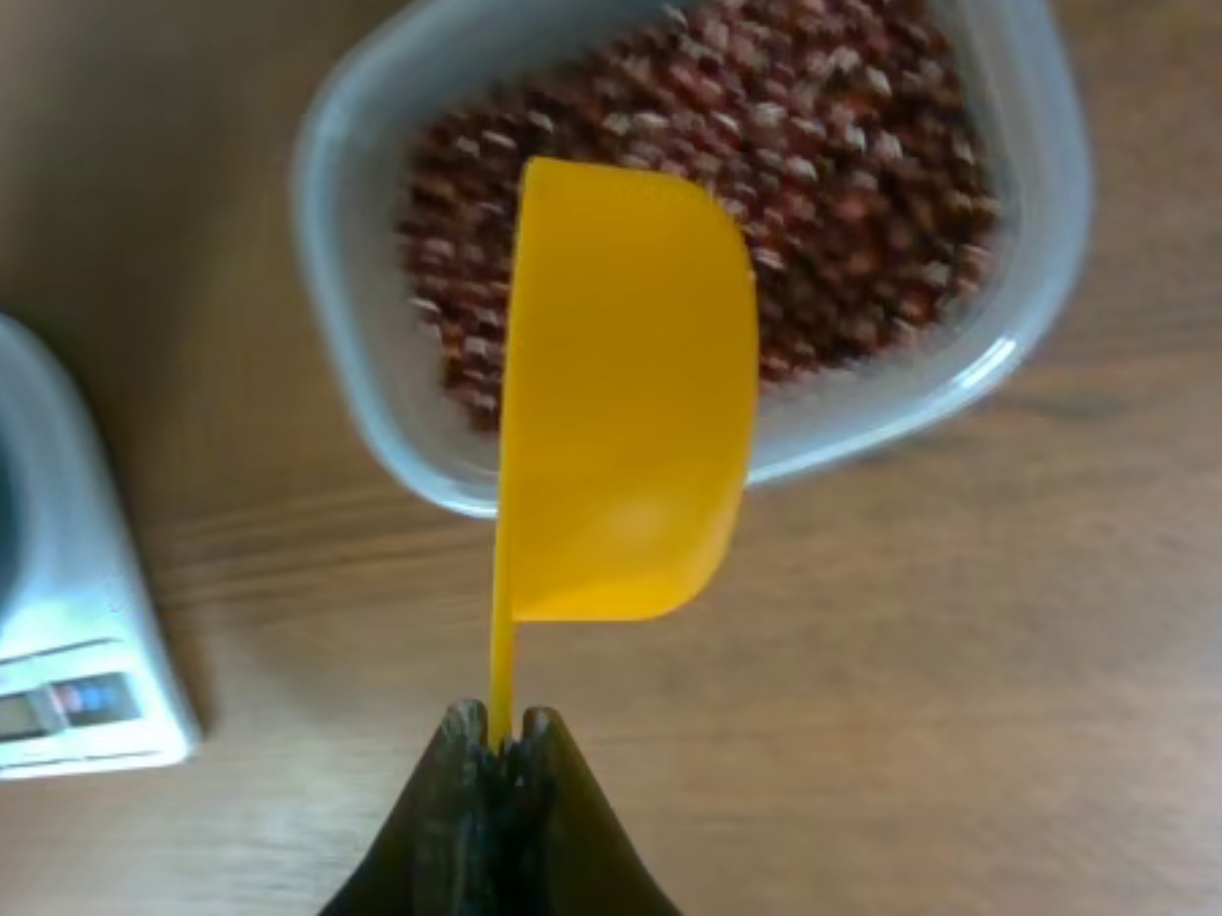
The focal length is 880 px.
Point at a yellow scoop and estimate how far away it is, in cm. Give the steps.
Position in the image: (635, 307)
Edges: (501, 452), (745, 470)
Span in pixels = √((745 − 501)² + (470 − 452)²) = 245 px
True span ≈ 2.9 cm
Distance = focal length × true span ÷ span in pixels = 880 × 2.9 ÷ 245 = 10.4 cm
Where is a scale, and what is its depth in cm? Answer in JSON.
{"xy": [63, 697], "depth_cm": 40.2}
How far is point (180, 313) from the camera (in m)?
0.354
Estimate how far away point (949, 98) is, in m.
0.183
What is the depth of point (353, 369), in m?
0.221
